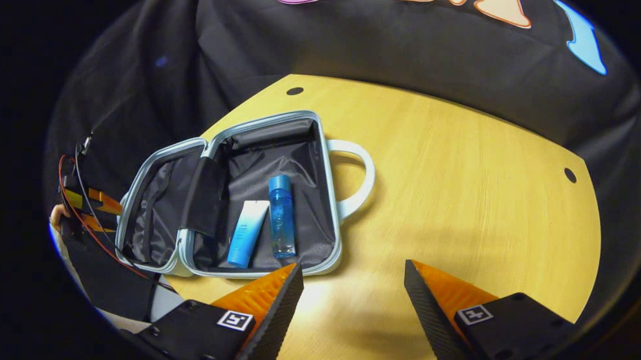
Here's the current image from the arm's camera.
> How far is the blue bottle at <281, 216> from where the picture was taken?
A. 29cm
B. 48cm
A
> Distance of the wooden tabletop at <454, 200> relative to the spot at pixel <466, 239>?
A. 5cm
B. 13cm
C. 3cm
D. 8cm
D
> Please report the distance between the lens and the wooden tabletop at <454, 200>.
A. 109cm
B. 71cm
C. 29cm
D. 46cm
C
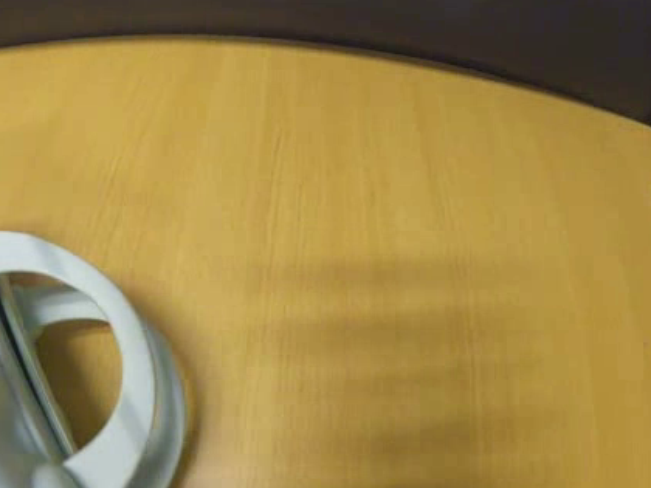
> How far is the spot at pixel <236, 374> from where the picture was taken?
A. 14cm
B. 29cm
B
> Distance of the spot at pixel <161, 186> relative to the pale yellow wooden tabletop at <458, 374>?
A. 15cm
B. 27cm
C. 5cm
D. 8cm
B
> Please report the distance between the lens and the pale yellow wooden tabletop at <458, 374>.
A. 31cm
B. 11cm
C. 7cm
D. 19cm
A
